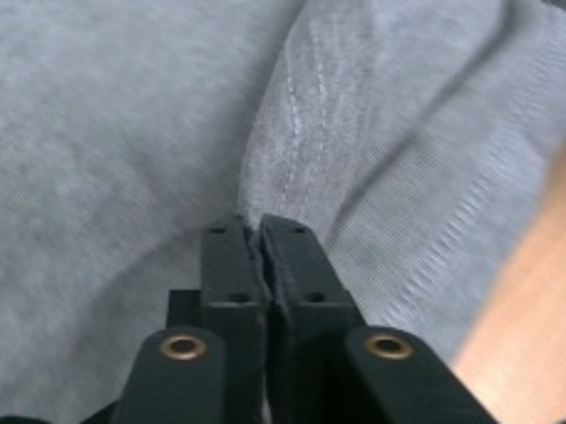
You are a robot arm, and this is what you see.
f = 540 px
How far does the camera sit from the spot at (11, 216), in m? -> Roughly 0.104 metres
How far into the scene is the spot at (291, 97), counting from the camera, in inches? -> Roughly 5.5 inches
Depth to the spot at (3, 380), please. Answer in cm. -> Roughly 8.7 centimetres
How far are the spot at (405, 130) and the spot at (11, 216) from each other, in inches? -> Roughly 4.2 inches
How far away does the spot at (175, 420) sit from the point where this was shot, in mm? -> Roughly 56 millimetres
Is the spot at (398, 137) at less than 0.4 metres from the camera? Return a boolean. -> True
